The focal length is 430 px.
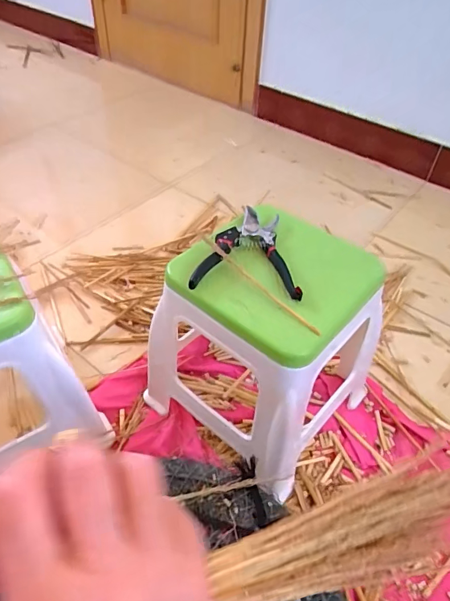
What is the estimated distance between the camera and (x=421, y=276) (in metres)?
1.067

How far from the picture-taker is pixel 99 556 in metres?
0.153

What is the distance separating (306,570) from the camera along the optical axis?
31.0cm

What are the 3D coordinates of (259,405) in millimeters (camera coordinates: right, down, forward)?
(48, 145, 600)

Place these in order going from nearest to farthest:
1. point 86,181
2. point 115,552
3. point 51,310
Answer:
point 115,552
point 51,310
point 86,181

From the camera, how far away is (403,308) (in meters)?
1.001

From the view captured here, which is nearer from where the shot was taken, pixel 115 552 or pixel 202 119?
pixel 115 552

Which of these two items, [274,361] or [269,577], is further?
[274,361]

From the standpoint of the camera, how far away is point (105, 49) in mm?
2106

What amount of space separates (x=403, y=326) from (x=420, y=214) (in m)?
0.420

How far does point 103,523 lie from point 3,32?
2.878 m

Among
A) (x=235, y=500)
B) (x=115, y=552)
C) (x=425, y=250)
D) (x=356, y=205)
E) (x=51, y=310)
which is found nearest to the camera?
(x=115, y=552)

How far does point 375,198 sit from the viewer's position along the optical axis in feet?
4.234

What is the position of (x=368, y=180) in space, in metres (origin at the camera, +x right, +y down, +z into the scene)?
(0.444, -0.370, 1.338)

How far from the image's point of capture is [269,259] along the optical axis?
60.1 cm

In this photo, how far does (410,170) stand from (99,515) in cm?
144.0

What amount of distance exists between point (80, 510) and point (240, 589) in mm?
192

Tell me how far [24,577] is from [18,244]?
1131 mm

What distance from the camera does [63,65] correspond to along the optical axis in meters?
2.171

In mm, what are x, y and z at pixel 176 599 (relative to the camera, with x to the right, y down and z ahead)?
(-18, 111, 161)

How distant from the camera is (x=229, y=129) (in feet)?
4.897

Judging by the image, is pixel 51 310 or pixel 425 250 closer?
pixel 51 310

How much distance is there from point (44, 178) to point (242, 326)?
144.7cm
